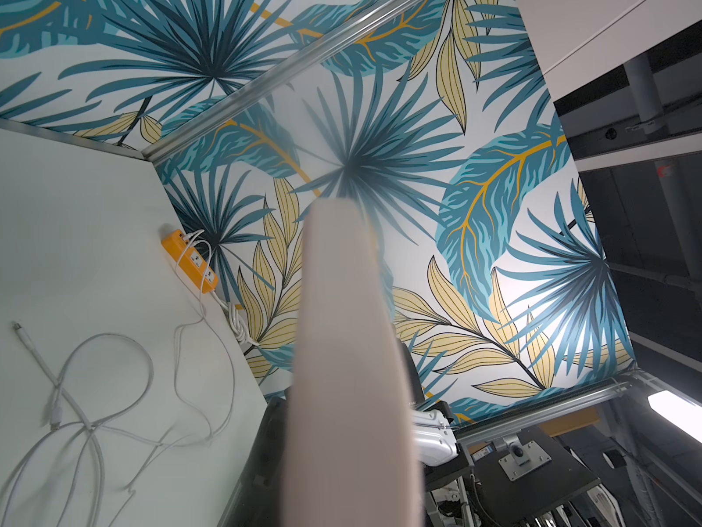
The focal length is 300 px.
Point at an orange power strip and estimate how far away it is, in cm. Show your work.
Pixel: (192, 264)
Endpoints: (169, 235), (213, 289)
Apparent size = sqrt((213 - 169)**2 + (289 - 235)**2) = 70 px
Physical size ~ 16.0 cm
Depth = focal length * physical size / apparent size = 300 * 16.0 / 70 = 68.6 cm
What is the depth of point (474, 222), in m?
0.73
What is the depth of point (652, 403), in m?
0.65
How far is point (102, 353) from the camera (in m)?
0.46
